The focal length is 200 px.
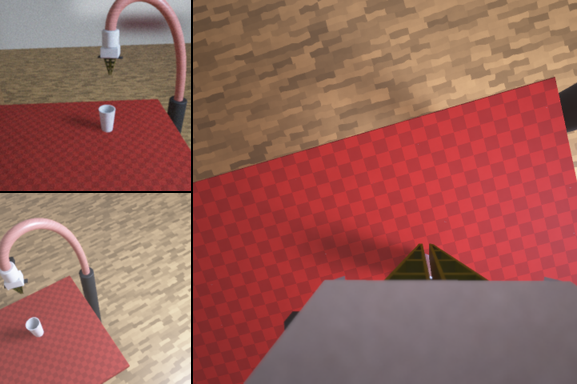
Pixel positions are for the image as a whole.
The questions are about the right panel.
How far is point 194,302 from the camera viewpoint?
0.434m

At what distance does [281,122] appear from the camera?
1.131 meters

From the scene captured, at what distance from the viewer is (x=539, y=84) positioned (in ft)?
1.011

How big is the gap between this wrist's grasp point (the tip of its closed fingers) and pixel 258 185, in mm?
359

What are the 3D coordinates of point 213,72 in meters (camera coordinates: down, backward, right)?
(-0.616, -1.158, -0.868)

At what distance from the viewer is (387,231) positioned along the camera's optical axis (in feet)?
1.207

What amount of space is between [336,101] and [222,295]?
934mm

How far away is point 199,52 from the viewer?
3.803 feet

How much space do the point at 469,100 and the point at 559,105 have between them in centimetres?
76.1

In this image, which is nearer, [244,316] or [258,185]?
[258,185]

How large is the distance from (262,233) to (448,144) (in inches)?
14.68

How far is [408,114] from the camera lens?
1.032 m

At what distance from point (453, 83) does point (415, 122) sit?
829 mm

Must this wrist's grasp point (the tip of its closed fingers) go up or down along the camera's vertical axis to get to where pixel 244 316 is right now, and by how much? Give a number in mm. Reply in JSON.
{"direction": "down", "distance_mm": 194}

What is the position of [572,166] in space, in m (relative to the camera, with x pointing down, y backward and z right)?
(-0.044, -0.311, 0.325)

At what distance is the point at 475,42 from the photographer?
0.953 m

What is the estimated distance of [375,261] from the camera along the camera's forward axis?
0.376 m

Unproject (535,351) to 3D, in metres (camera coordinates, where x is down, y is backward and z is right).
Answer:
(0.028, -0.033, 0.027)

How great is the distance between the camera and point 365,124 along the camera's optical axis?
3.507 feet

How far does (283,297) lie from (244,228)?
0.488ft

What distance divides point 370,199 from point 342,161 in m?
0.084
